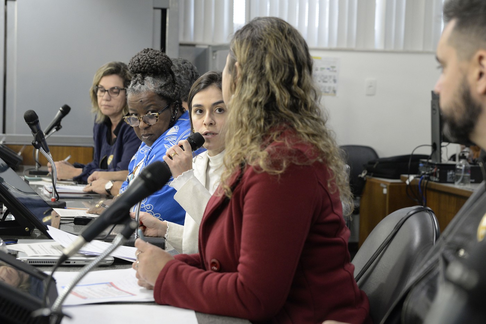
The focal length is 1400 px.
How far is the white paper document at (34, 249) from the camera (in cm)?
404.9
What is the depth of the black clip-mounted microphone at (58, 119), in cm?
698.3
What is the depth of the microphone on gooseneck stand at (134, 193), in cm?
242.5
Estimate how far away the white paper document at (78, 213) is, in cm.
601.8
